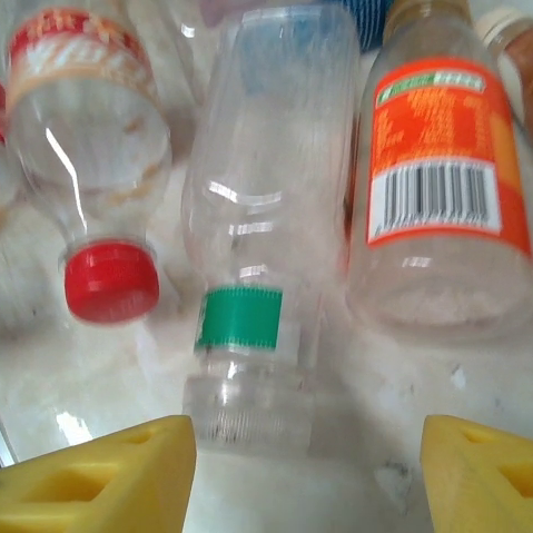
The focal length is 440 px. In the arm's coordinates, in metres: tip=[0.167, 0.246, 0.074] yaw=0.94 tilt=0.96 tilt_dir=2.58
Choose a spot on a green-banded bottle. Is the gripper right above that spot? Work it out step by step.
Green-banded bottle: pixel (242, 317)
Where the gripper would land: (327, 465)
Error right in the picture ~ -0.021 m
Error up in the picture ~ 0.035 m
Picture right, in the arm's axes = (cos(yaw), sin(yaw)) = (cos(0.94), sin(0.94)) = (0.590, 0.808)
Picture up, in the arm's axes = (-sin(yaw), cos(yaw)) = (-0.808, 0.590)
Move = error right * picture right + error up * picture up = -0.021 * (0.590, 0.808) + 0.035 * (-0.808, 0.590) = (-0.041, 0.004) m
New position = tip + move = (0.167, 0.246) + (-0.041, 0.004) = (0.126, 0.250) m
Length of the move = sqrt((-0.041)**2 + 0.004**2) = 0.041 m
Lined up (within 0.02 m)? 0.041 >= 0.02, so no
